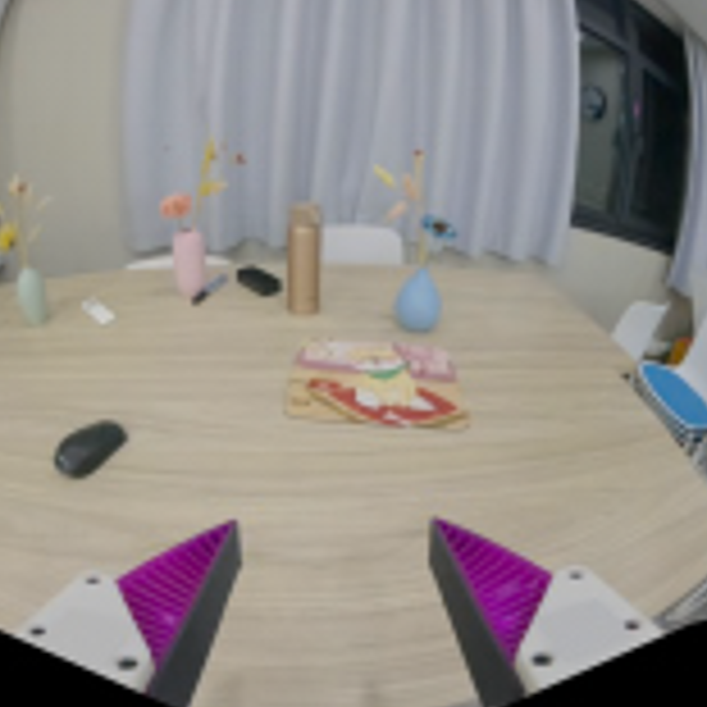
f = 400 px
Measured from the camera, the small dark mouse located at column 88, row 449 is 391 mm away.
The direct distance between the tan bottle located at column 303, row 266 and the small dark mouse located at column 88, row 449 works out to 487 mm.
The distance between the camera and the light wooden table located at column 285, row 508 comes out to 397 mm.
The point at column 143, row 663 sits 56 mm from the camera.
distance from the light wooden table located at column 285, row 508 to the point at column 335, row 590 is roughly 109 mm
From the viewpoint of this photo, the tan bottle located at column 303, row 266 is 726 mm away.
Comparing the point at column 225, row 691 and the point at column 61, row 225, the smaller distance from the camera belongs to the point at column 225, row 691.
